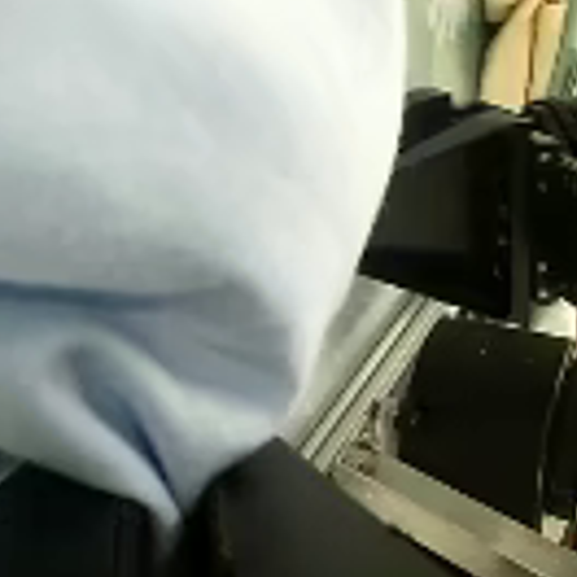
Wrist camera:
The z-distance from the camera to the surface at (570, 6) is 57.8 centimeters.
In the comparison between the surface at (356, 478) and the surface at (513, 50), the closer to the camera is the surface at (356, 478).
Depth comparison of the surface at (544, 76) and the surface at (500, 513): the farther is the surface at (544, 76).
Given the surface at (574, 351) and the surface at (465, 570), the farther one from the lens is the surface at (574, 351).
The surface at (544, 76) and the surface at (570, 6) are 4.0 centimeters apart.
